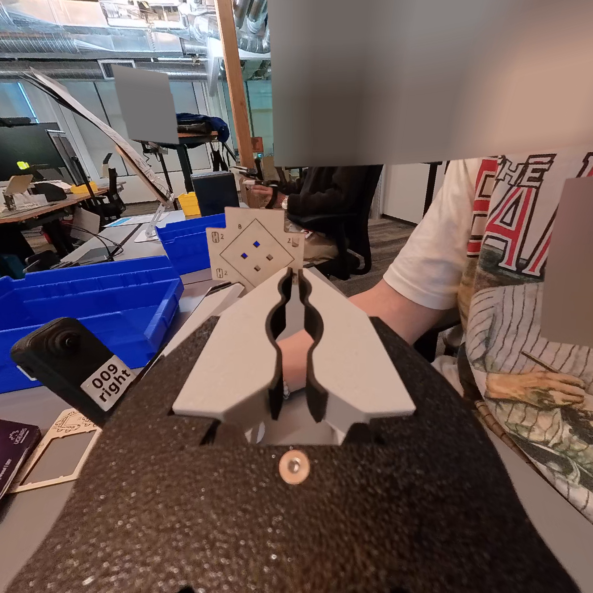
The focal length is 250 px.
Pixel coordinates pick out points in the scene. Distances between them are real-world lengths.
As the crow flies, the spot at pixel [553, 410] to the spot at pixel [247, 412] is 28.6 centimeters.
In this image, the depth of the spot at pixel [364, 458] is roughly 5.1 centimeters.
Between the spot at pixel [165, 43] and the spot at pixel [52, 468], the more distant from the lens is the spot at pixel [165, 43].
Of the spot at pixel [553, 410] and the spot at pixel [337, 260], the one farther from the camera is the spot at pixel [337, 260].
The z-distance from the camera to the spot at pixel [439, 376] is 7.4 centimeters.
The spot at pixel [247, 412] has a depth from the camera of 6.7 centimeters.
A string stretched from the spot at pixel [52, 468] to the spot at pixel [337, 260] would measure 112.5 centimeters.
